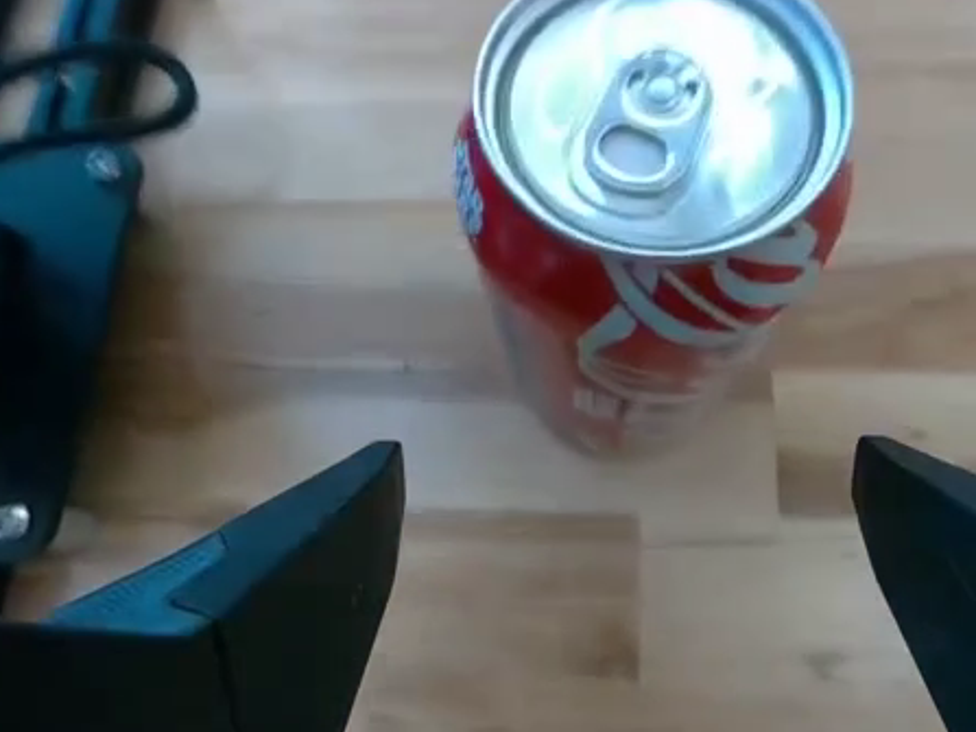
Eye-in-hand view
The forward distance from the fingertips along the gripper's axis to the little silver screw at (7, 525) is 2.2 inches.
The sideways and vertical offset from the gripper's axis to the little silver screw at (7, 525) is 6.1 inches to the left and 1.9 inches down.
